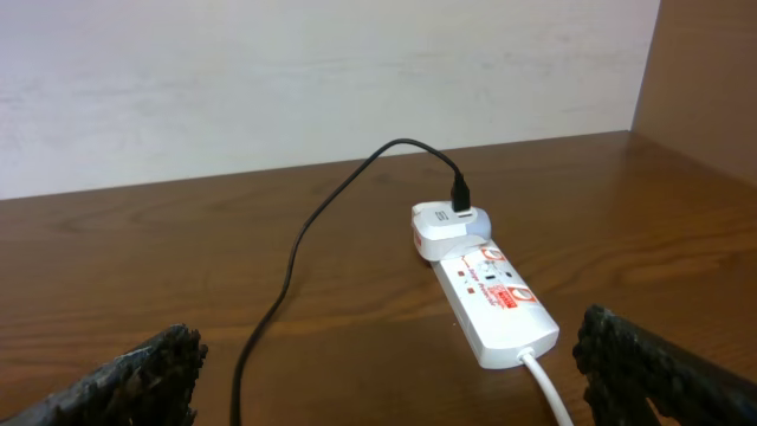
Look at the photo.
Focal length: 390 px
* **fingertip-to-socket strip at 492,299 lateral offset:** Right by 0.092 m
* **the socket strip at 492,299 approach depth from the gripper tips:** 0.175 m
